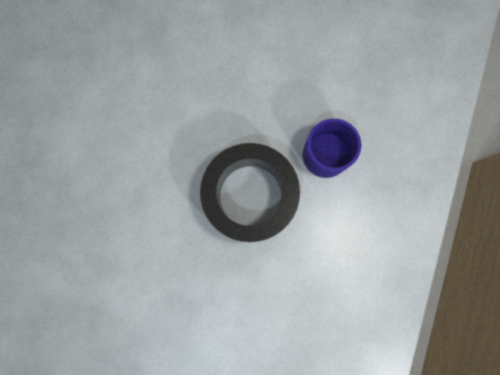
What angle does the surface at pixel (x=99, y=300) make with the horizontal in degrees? around 0 degrees
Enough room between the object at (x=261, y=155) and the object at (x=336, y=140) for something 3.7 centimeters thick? no
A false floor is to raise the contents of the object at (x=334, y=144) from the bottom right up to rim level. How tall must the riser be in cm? around 4.8 centimeters
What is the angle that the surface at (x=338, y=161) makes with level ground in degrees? around 0 degrees
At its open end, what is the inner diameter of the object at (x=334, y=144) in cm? around 5.3 centimeters
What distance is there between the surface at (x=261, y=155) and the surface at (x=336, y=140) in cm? around 10.5 centimeters
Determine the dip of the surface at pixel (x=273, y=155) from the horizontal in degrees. around 0 degrees
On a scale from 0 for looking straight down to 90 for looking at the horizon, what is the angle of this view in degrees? around 8 degrees
